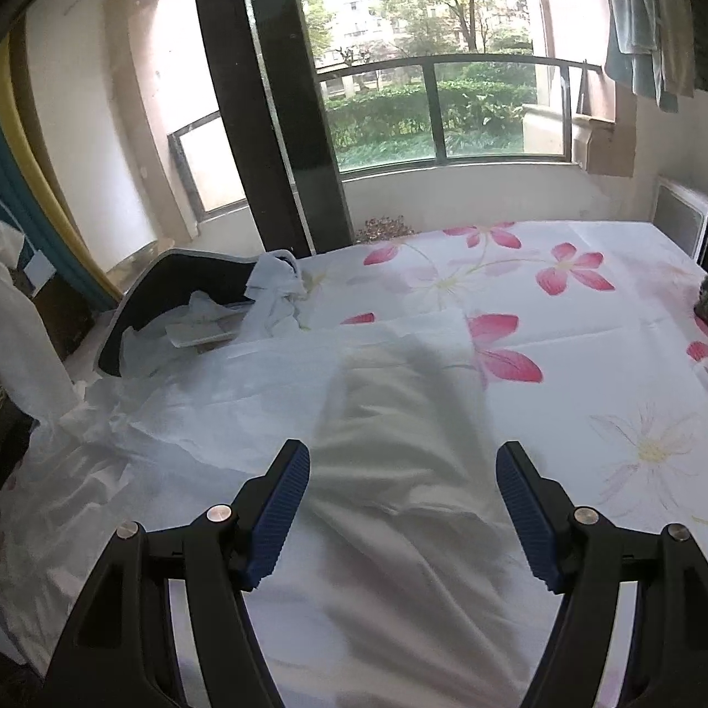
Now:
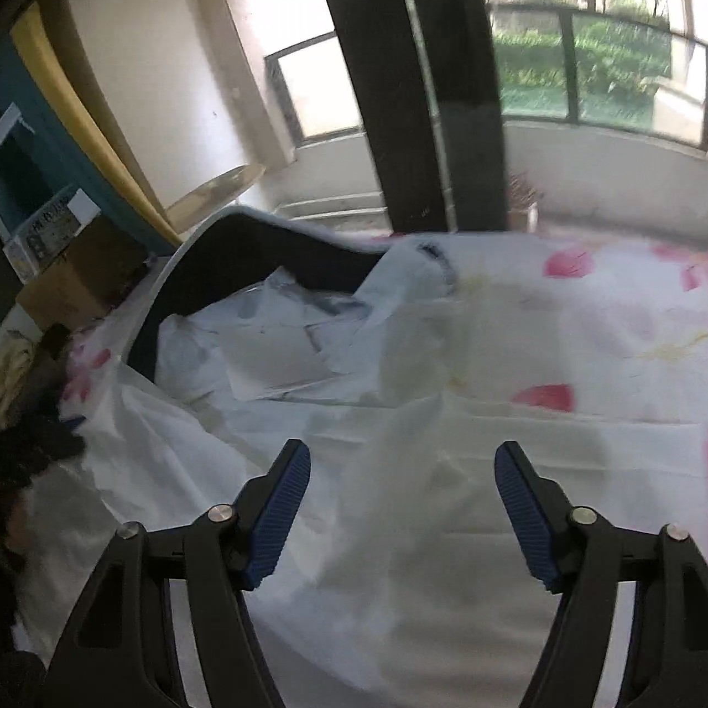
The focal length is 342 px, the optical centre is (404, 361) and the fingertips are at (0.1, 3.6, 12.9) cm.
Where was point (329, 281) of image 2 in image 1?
[230, 297]
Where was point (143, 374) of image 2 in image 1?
[109, 373]
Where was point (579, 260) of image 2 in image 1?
[389, 251]
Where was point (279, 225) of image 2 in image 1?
[198, 256]
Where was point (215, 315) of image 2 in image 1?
[159, 323]
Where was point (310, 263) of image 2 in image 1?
[217, 280]
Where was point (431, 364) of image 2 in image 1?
[289, 321]
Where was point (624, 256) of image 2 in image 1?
[422, 241]
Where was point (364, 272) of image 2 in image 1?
[247, 276]
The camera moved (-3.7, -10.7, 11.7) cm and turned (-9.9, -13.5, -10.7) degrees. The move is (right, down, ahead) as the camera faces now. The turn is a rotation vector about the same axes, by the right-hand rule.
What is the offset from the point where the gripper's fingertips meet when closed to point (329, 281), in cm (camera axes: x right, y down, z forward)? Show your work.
Match in image 1: (230, 297)
Lens distortion: too large to triangulate
Depth ≈ 22.0 cm
Right of the camera ≈ -5.0 cm
Down from the camera ≈ -5.3 cm
Offset = (right, down, depth) - fingertips = (-5.0, -5.3, 22.0) - (0.1, 3.6, 12.9) = (-5.1, -8.9, 9.1) cm
Between the fingers? no
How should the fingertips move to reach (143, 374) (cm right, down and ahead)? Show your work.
Match in image 1: (109, 373)
Lens distortion: too large to triangulate
Depth ≈ 22.2 cm
Right of the camera ≈ -21.7 cm
Down from the camera ≈ 1.1 cm
Offset = (right, down, depth) - fingertips = (-21.7, 1.1, 22.2) - (0.1, 3.6, 12.9) = (-21.8, -2.5, 9.3) cm
Between the fingers? no
